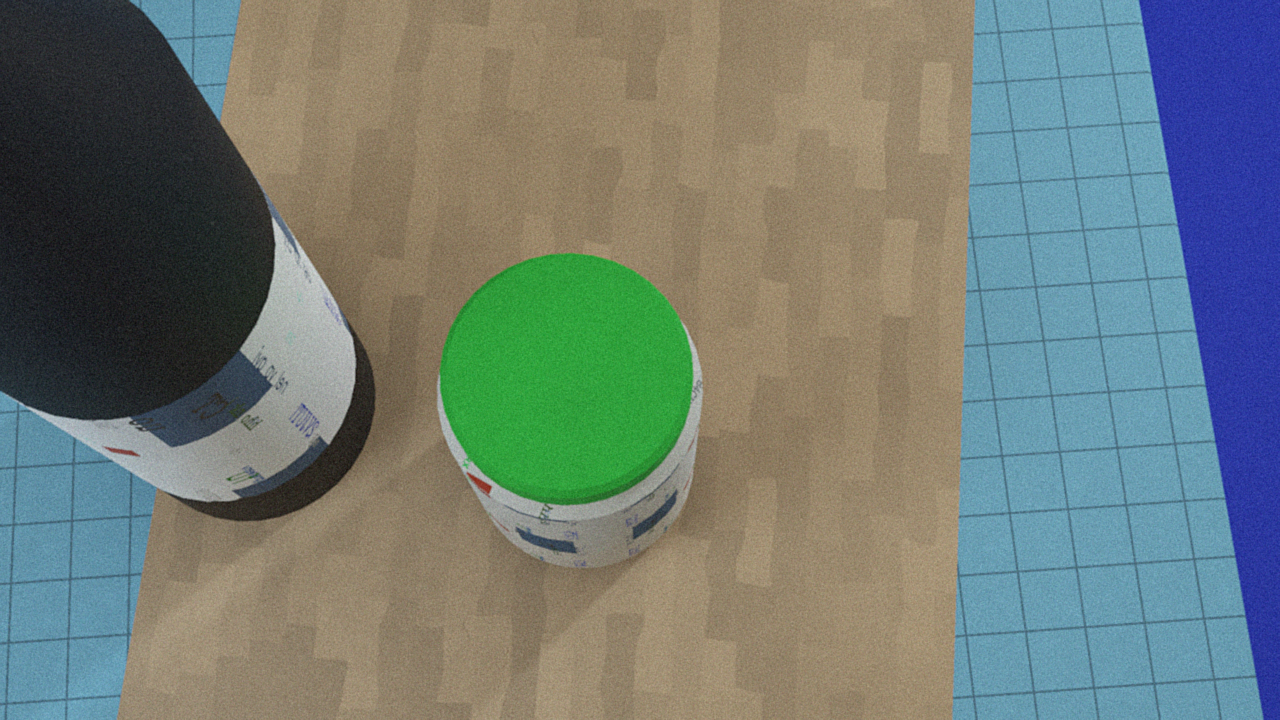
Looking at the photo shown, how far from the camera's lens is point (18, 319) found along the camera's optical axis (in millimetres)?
324

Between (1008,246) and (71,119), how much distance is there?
1.201 feet

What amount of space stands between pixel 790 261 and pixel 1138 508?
0.153m

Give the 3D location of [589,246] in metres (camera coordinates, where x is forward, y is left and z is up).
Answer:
(0.577, 0.019, 0.042)

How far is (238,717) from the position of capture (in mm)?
531

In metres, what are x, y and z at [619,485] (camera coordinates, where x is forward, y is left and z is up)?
(0.428, 0.006, -0.035)

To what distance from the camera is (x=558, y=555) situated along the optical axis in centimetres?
51.4

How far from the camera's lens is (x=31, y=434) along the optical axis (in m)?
0.559

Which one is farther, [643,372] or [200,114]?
[643,372]

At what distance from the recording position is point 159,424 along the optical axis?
412mm

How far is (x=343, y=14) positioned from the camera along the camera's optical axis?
0.603m

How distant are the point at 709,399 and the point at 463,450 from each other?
13.7 centimetres

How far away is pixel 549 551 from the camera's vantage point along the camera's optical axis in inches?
20.06

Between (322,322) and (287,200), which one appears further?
(287,200)

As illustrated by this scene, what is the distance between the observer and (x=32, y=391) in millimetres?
373

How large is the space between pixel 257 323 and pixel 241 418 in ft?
0.143

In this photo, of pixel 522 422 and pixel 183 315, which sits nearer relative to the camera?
pixel 183 315
